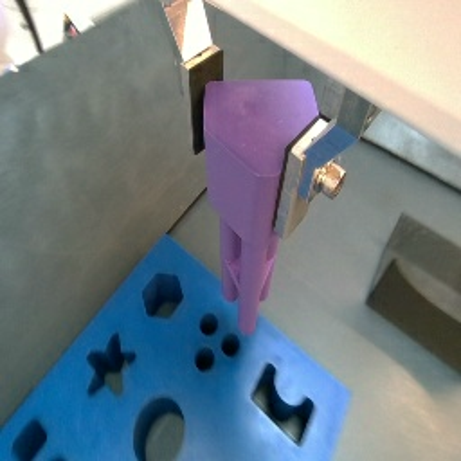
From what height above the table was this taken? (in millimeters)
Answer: It's 310 mm up.
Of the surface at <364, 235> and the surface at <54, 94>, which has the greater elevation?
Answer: It's the surface at <54, 94>.
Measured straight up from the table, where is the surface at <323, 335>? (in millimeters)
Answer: It's 0 mm up.
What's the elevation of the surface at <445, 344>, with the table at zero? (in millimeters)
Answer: It's 22 mm up.
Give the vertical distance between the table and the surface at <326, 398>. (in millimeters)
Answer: It's 50 mm up.
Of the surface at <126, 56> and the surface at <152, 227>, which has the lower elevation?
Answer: It's the surface at <152, 227>.
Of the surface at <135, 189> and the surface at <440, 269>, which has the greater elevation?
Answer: The surface at <135, 189> is higher.
